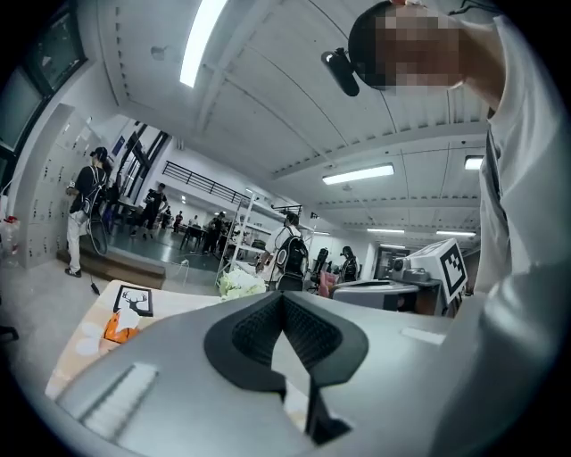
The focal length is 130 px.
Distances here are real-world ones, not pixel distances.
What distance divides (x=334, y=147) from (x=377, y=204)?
2.174 m

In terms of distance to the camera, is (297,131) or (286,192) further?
(286,192)

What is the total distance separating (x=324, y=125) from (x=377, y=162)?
1129 millimetres

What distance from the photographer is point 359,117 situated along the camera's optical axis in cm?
128.3

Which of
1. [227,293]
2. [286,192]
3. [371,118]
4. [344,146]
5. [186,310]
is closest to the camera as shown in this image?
[227,293]

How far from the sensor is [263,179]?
3.288 metres

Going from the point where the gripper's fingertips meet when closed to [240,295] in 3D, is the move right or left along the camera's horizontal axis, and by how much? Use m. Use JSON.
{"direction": "left", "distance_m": 0.109}

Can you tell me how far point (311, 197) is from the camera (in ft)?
13.174

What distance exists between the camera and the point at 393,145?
1.316 m

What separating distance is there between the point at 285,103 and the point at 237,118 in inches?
33.05

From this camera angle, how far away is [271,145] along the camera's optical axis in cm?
231.4

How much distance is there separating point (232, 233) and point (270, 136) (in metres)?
2.035

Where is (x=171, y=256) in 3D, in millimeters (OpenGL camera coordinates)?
(-2535, -719, -2569)

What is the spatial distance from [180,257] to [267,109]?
11.433ft

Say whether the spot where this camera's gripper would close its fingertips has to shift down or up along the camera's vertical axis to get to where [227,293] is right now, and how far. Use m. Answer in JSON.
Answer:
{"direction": "down", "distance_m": 0.116}

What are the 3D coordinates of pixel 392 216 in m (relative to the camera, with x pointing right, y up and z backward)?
(3.495, 0.289, -3.563)

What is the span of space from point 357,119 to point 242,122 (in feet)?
5.665

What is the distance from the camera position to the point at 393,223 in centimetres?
393.4

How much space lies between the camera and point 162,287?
1.600 metres

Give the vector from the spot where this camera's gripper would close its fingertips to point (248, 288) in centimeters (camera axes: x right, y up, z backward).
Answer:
(-9.2, -10.7, -20.7)

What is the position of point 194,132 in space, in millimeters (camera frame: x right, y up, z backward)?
(-1694, 1823, -2055)

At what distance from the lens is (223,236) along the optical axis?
401.1 cm

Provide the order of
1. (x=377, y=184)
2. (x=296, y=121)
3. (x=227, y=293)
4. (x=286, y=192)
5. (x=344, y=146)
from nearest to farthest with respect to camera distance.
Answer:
(x=227, y=293) < (x=296, y=121) < (x=344, y=146) < (x=377, y=184) < (x=286, y=192)

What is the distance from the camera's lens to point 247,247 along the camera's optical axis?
8.054 feet

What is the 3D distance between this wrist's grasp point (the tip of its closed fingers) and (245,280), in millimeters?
250

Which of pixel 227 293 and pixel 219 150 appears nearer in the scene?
pixel 227 293

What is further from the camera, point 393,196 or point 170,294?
point 393,196
